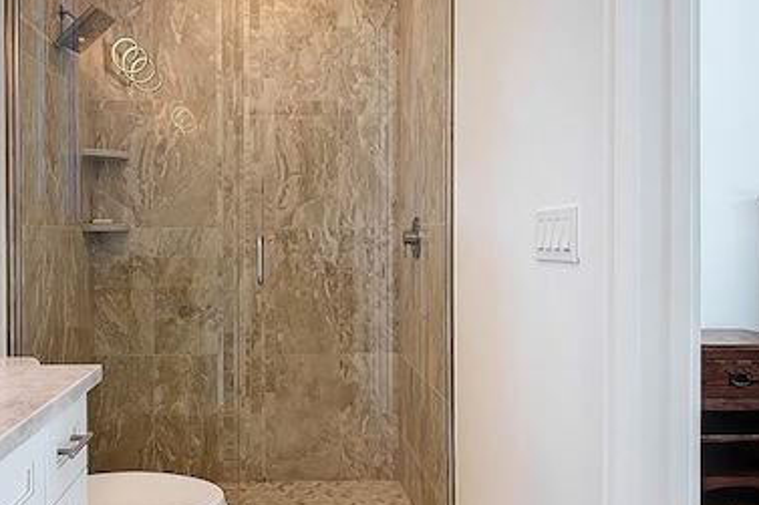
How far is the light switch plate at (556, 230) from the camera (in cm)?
158.0
